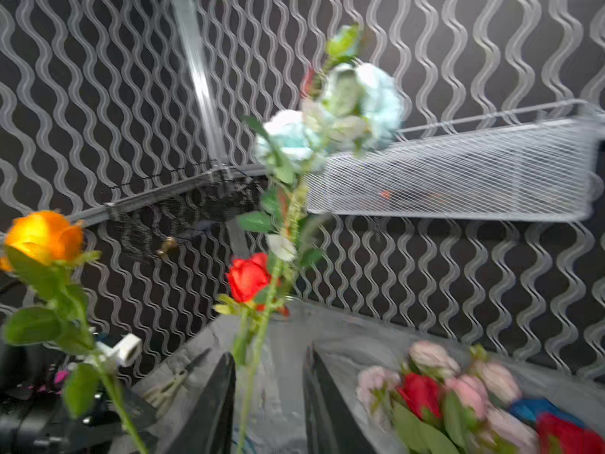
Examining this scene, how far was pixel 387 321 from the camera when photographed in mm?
696

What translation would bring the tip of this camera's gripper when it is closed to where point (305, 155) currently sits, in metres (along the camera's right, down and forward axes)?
(0.015, -0.103, 0.115)

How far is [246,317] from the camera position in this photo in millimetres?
251

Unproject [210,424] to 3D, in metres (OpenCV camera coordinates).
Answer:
(-0.023, 0.045, 0.061)

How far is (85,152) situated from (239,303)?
0.53m

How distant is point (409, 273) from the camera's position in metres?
0.63

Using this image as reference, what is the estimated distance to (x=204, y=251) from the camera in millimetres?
792

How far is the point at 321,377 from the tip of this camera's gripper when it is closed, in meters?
0.03

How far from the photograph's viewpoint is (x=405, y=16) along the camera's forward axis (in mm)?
474

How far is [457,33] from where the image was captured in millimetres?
449

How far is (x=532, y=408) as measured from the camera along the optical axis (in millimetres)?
404

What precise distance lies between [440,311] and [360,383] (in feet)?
0.89

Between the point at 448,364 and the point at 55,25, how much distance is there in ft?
3.09

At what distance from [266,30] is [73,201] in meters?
0.58

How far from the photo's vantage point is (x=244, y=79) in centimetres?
67.9

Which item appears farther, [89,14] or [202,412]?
[89,14]

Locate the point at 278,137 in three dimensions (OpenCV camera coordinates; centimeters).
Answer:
(-2.2, -7.1, 21.2)

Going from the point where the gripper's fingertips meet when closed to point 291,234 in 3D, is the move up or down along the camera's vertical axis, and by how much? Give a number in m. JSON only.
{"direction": "up", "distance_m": 0.042}

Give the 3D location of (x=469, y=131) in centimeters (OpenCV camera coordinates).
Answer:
(28.4, -15.6, 48.0)

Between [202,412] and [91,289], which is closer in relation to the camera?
[202,412]

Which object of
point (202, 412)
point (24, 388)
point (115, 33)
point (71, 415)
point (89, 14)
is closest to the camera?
point (202, 412)

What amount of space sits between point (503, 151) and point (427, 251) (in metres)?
0.28

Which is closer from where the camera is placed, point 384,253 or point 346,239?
point 384,253

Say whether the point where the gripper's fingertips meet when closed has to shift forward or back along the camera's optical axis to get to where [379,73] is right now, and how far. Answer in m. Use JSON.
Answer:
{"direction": "forward", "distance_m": 0.101}

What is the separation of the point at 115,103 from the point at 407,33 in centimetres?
63.3

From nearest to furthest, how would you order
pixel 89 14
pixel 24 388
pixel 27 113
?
1. pixel 24 388
2. pixel 27 113
3. pixel 89 14

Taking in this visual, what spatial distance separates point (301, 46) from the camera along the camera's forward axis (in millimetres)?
580
